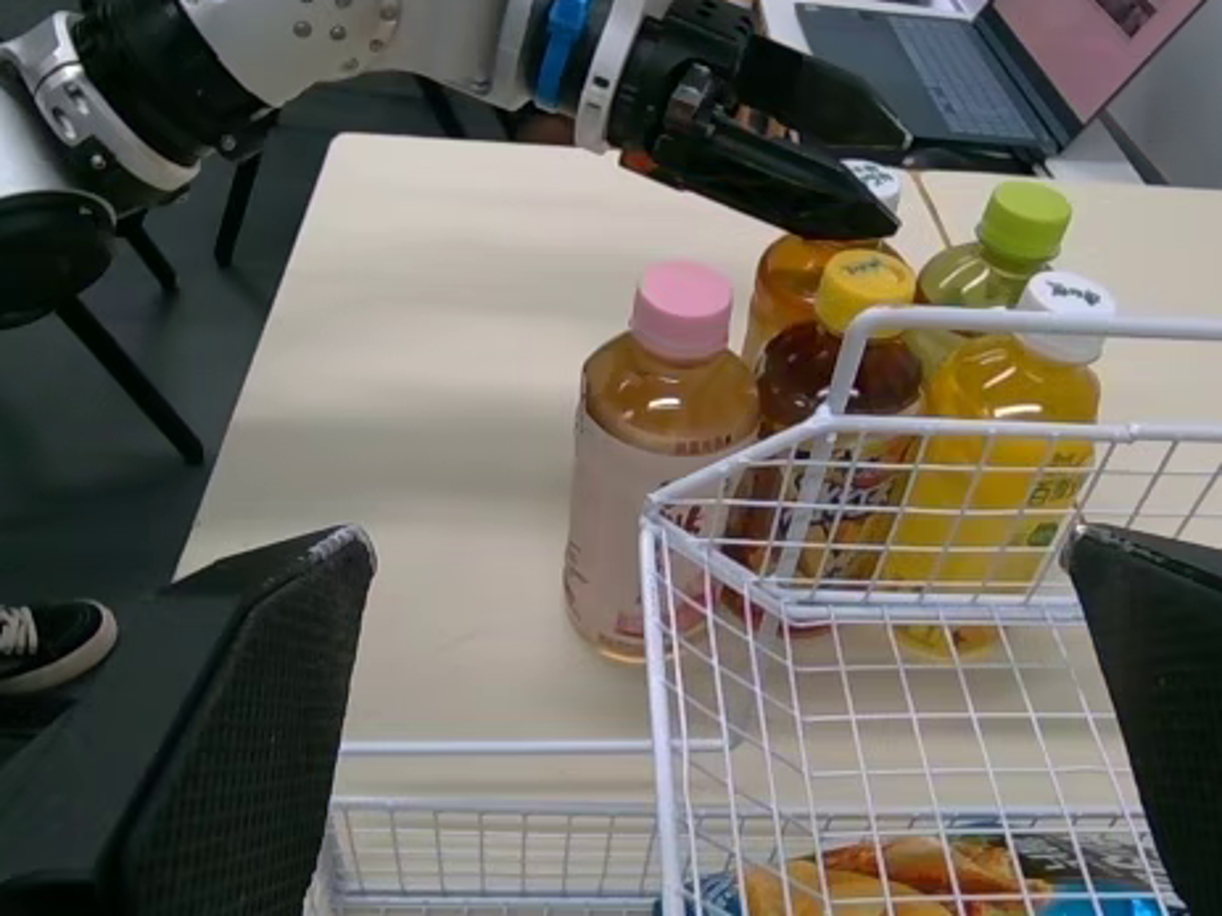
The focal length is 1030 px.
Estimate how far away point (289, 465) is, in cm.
46.3
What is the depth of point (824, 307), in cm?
34.8
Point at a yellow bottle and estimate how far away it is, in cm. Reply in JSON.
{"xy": [993, 502], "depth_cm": 33.8}
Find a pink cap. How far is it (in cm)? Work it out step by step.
Position in the image: (682, 304)
Edges: (634, 310), (729, 310)
Size in the image = 729 − 634 = 95 px
Real size ≈ 3.0 cm
Distance from the camera = focal length × real size / size in the image = 1030 × 3.0 / 95 = 32.5 cm
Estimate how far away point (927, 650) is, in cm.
41.9
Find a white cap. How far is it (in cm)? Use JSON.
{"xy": [1057, 291], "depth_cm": 34.2}
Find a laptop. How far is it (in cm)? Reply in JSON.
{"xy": [1009, 80], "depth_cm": 119.0}
